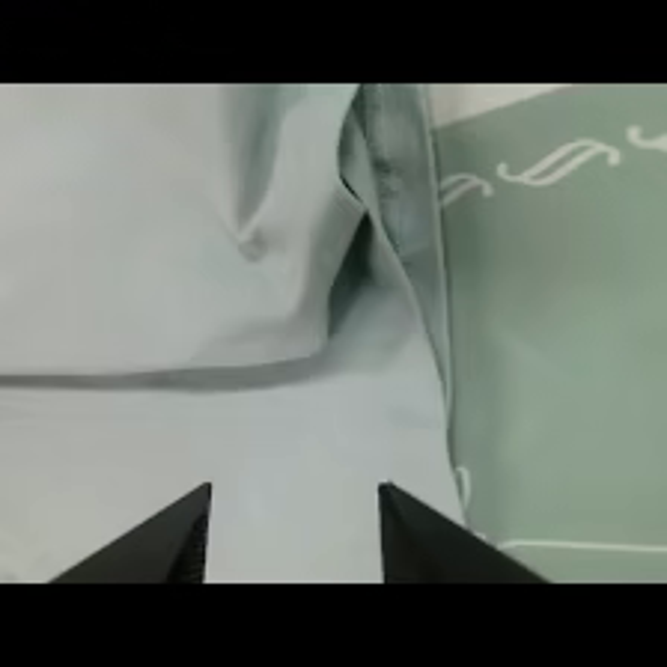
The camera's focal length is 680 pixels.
> What distance separates the spot at (463, 311) from the camera?
A) 41 mm
B) 224 mm
C) 128 mm
D) 73 mm
B)
> How far is the spot at (58, 245) to the spot at (463, 311)?
A) 101 mm
B) 201 mm
B)
> In this image, is the spot at (34, 531) over 800 mm away from the camera?
A) Yes
B) No
B)
> how far is the spot at (120, 364) from the spot at (34, 531) in real life
A) 242 mm
B) 65 mm
C) 101 mm
D) 156 mm
D)
> Taking 200 mm as the threshold, is the spot at (66, 504) beyond it from the camera?
A) Yes
B) No
A)
> How far off is the spot at (58, 245) from whoever took this picture?
A) 177 mm
B) 327 mm
C) 604 mm
B)
> Of the two, the spot at (120, 364) and the spot at (602, 442), which is closest to the camera?
A) the spot at (120, 364)
B) the spot at (602, 442)
B)
